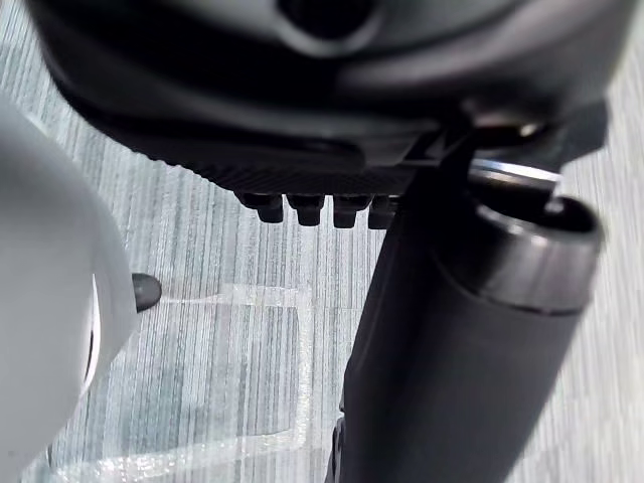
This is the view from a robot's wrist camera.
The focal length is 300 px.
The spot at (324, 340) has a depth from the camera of 659 mm.
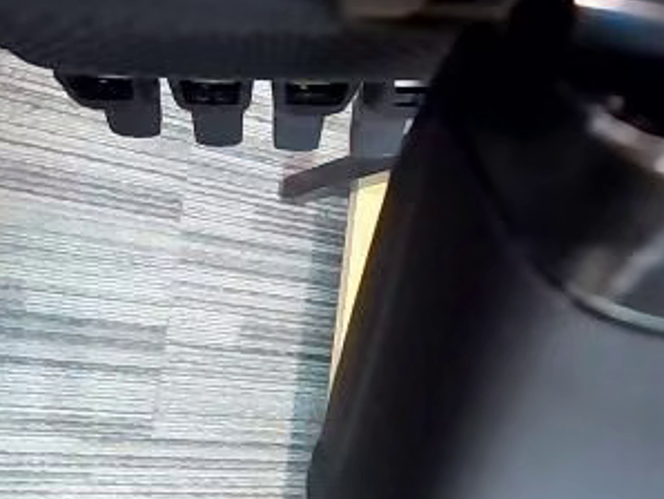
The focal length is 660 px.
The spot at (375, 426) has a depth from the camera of 51 mm.
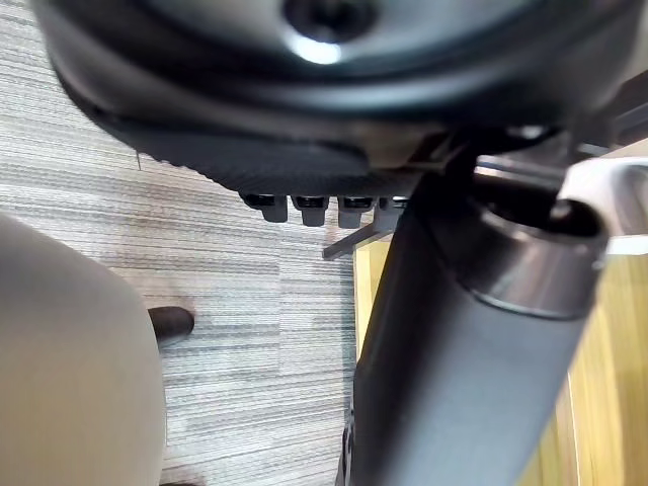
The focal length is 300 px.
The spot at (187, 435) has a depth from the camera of 501 mm.
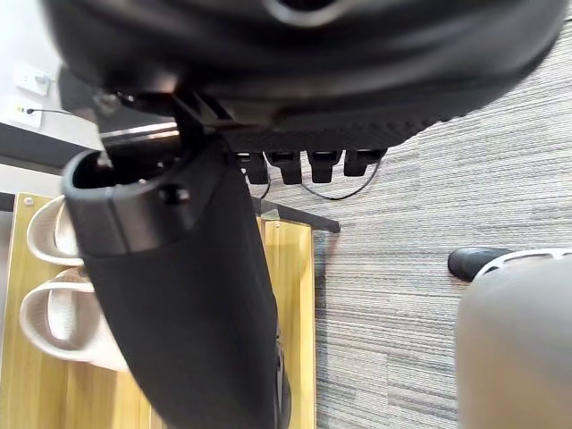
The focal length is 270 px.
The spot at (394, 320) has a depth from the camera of 577 mm.
